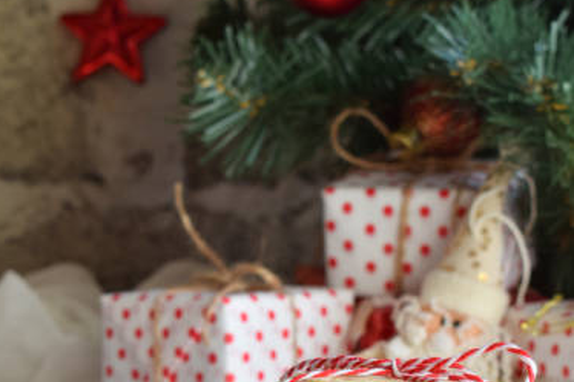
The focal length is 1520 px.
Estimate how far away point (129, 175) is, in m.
0.813
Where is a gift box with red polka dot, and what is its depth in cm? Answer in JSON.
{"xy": [215, 342], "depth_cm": 57.2}
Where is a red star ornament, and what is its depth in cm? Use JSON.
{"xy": [112, 36], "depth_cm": 77.4}
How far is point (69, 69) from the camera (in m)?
0.792
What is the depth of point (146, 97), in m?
0.800
